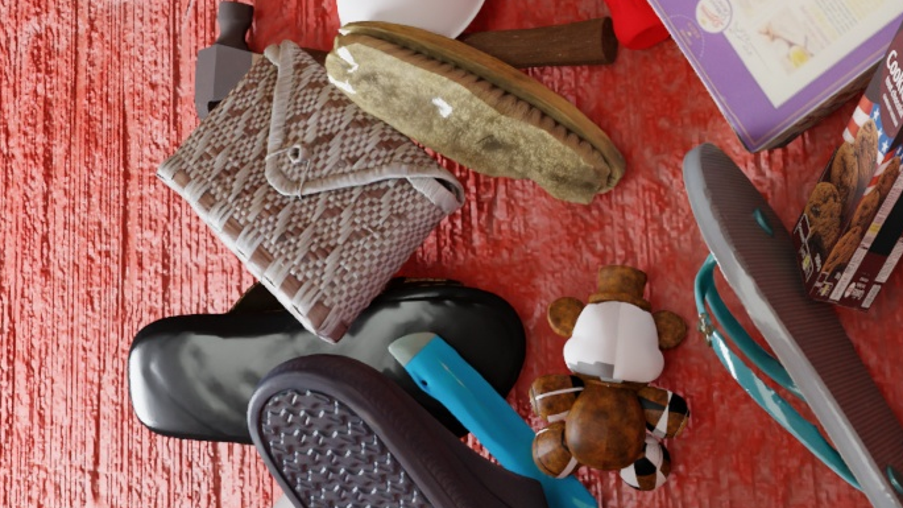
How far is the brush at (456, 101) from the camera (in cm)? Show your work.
Edges: (335, 38), (619, 181)
Real size parallel to the image plane ≈ 18.9 cm
Apparent size = √((619 − 335)² + (181 − 38)²) = 318 px
Focal length ≈ 1210 px
Distance = focal length × real size ÷ apparent size = 1210 × 18.9 ÷ 318 = 71.9 cm
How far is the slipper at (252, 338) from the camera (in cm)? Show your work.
Edges: (128, 371), (525, 351)
Real size parallel to the image plane ≈ 25.2 cm
Apparent size = √((525 − 128)² + (371 − 351)²) = 398 px
Distance = focal length × real size ÷ apparent size = 1210 × 25.2 ÷ 398 = 76.6 cm
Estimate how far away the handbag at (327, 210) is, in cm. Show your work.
Edges: (216, 106), (398, 271)
Real size parallel to the image plane ≈ 15.2 cm
Apparent size = √((398 − 216)² + (271 − 106)²) = 246 px
Distance = focal length × real size ÷ apparent size = 1210 × 15.2 ÷ 246 = 74.8 cm
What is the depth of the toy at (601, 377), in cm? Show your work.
Edges: (628, 266), (628, 486)
Real size parallel to the image plane ≈ 12.1 cm
Apparent size = 486 − 266 = 220 px
Distance = focal length × real size ÷ apparent size = 1210 × 12.1 ÷ 220 = 66.5 cm
